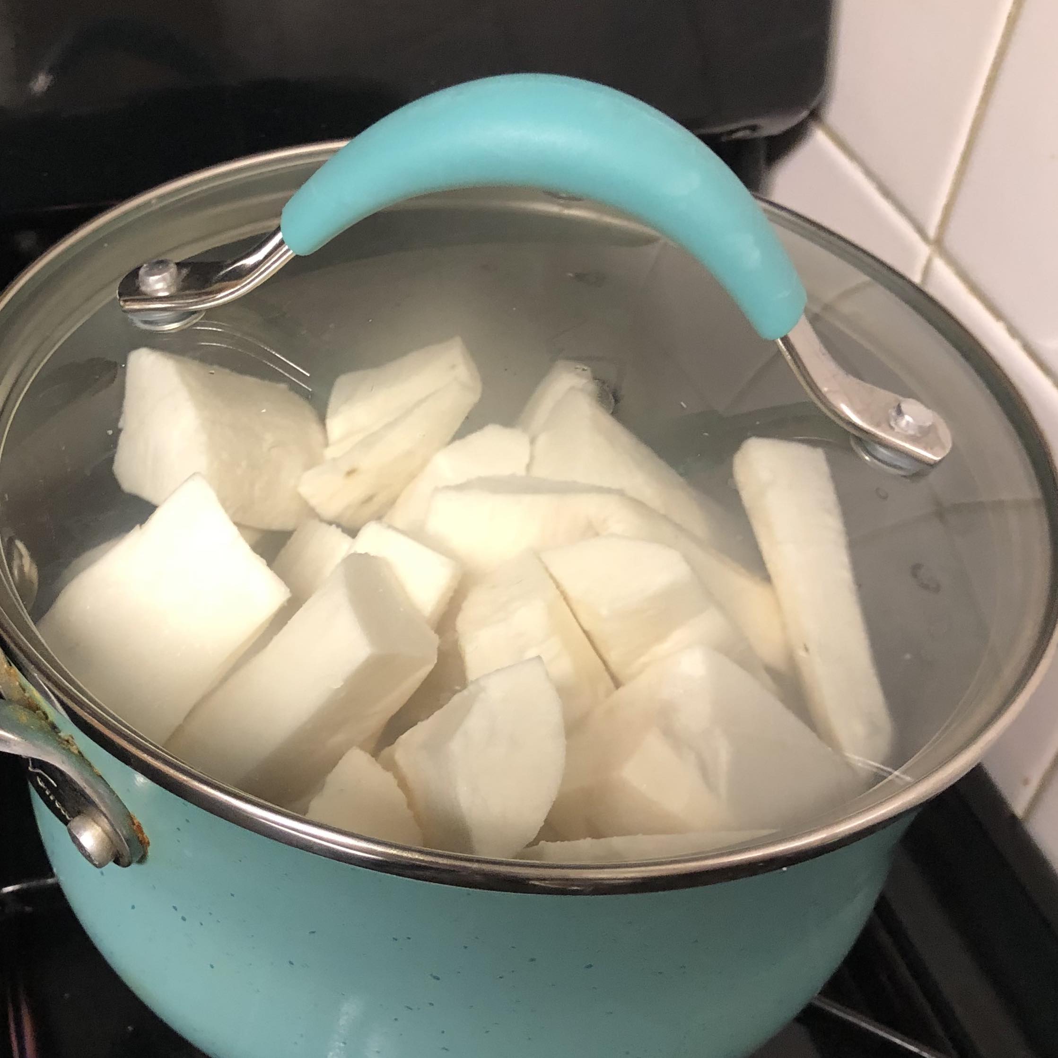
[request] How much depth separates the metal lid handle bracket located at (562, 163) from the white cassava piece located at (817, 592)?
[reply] 4.8 centimeters
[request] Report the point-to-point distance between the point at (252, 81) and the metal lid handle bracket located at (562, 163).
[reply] 11.5 centimeters
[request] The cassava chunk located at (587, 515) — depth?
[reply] 34.1 centimeters
